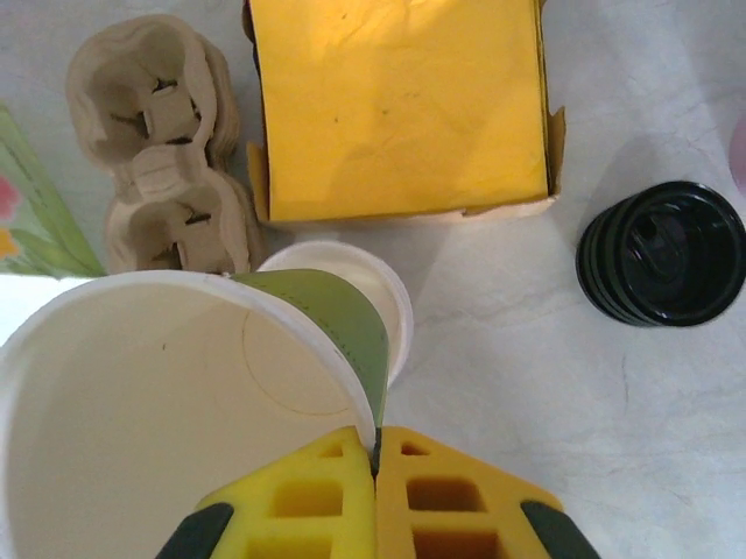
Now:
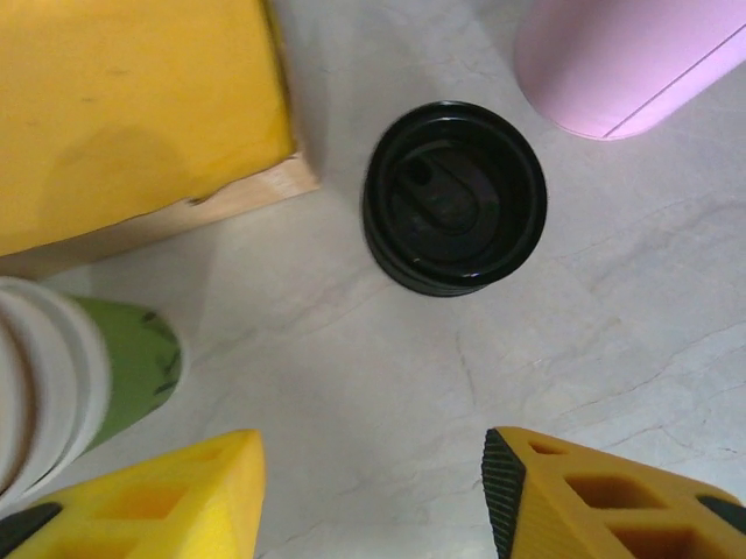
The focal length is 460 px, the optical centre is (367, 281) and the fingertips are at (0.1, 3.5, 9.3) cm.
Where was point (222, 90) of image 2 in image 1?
[495, 127]
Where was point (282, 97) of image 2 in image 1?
[546, 145]
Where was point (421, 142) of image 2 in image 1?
[655, 206]
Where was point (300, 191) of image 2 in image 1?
[527, 215]
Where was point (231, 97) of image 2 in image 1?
[502, 134]
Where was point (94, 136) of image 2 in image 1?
[383, 141]
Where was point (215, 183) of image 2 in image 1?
[474, 199]
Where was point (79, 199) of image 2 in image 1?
[362, 187]
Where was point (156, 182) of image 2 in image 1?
[425, 187]
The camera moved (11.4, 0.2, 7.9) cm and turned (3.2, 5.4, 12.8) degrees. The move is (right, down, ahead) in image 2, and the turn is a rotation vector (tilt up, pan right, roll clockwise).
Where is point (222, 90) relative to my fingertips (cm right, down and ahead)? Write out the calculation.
Match in image 1: (495, 127)
Lens distortion: small
Corrected for the turn = (495, 127) rotated by (-3.2, -5.4, -12.8) degrees = (415, 139)
Disparity in x = 415 - 222 = 193 px
Pixels from centre = 415 - 367 = 48 px
Depth = (focal length × move right - pixels from centre × move ahead) / disparity = (460 × 11.4 - 48 × 7.9) / 193 = (5244 - 379.2) / 193 = 4864.8 / 193 = 25.2 cm
Right of the camera ≈ -8.1 cm
Down from the camera ≈ -10.6 cm
Offset = (right, down, depth) - fingertips = (-8.1, -10.6, 25.2) - (0.1, 3.5, 9.3) = (-8.2, -14.1, 15.9) cm
Between the fingers? no
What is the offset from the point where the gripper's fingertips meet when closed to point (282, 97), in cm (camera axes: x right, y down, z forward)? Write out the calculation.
Match in image 1: (546, 145)
Lens distortion: small
Corrected for the turn = (546, 145) rotated by (-3.2, -5.4, -12.8) degrees = (466, 146)
Disparity in x = 466 - 282 = 184 px
Pixels from centre = 466 - 367 = 99 px
Depth = (focal length × move right - pixels from centre × move ahead) / disparity = (460 × 11.4 - 99 × 7.9) / 184 = (5244 - 782.1) / 184 = 4461.9 / 184 = 24.2 cm
Right of the camera = (x - centre x) × depth / focal length = (282 - 367) × 24.2 / 460 = -4.5 cm
Down from the camera = (y - centre y) × depth / focal length = (97 - 281) × 24.2 / 460 = -9.7 cm
Offset = (right, down, depth) - fingertips = (-4.5, -9.7, 24.2) - (0.1, 3.5, 9.3) = (-4.6, -13.2, 14.9) cm
Between the fingers? no
